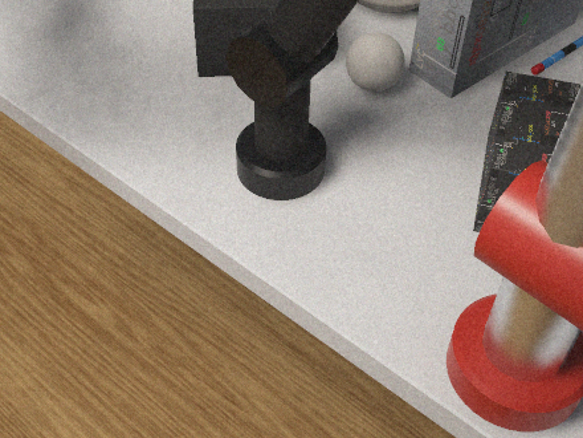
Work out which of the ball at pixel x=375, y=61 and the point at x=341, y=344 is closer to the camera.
the point at x=341, y=344

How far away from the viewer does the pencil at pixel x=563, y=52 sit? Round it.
32 in

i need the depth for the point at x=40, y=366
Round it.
63 in

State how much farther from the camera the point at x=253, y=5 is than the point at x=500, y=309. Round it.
9 in

